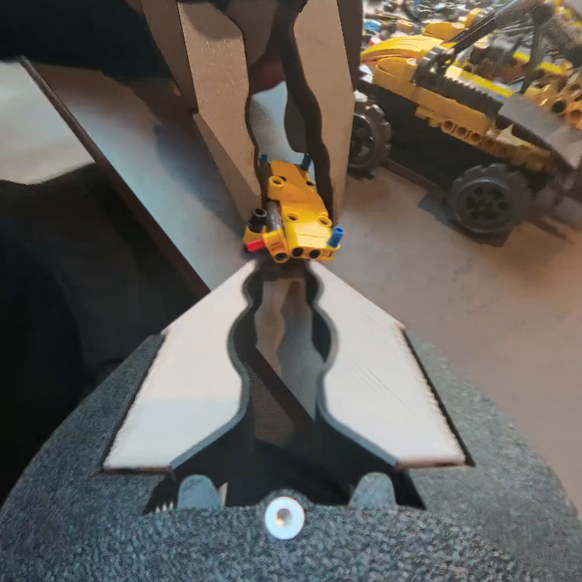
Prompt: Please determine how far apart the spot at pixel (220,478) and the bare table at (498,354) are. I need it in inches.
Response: 5.6

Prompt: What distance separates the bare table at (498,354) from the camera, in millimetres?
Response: 160

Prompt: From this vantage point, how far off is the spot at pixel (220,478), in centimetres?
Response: 7.0

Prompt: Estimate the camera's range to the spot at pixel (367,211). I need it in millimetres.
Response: 202

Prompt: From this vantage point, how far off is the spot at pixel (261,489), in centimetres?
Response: 14.9

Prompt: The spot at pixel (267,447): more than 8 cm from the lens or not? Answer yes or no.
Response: yes

